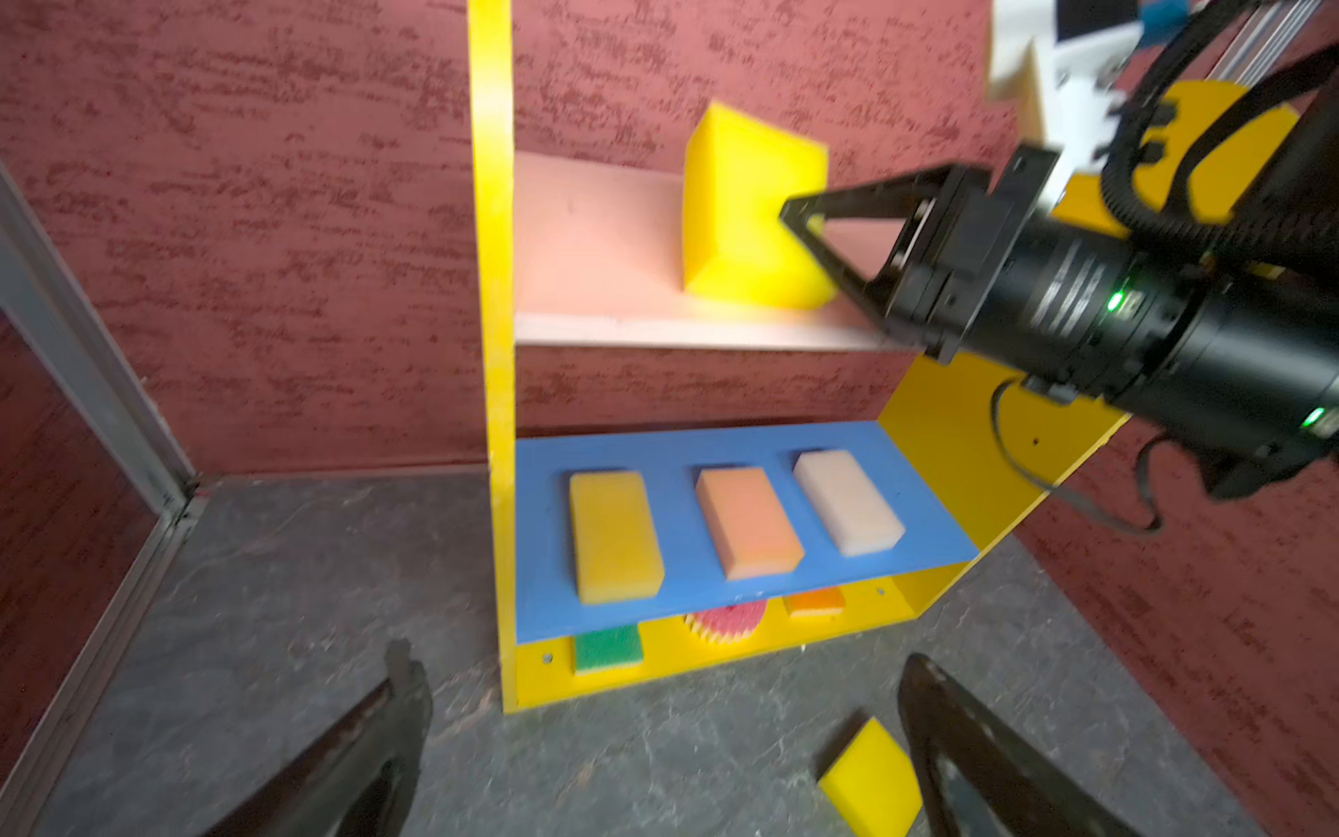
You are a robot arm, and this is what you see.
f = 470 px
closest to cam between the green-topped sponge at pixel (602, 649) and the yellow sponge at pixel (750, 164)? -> The yellow sponge.
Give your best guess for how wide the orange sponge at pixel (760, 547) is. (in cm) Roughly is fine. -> About 8 cm.
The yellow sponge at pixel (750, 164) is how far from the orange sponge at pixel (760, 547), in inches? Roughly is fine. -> About 12 in.
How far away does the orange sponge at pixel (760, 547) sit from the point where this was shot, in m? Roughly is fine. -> About 0.43 m.
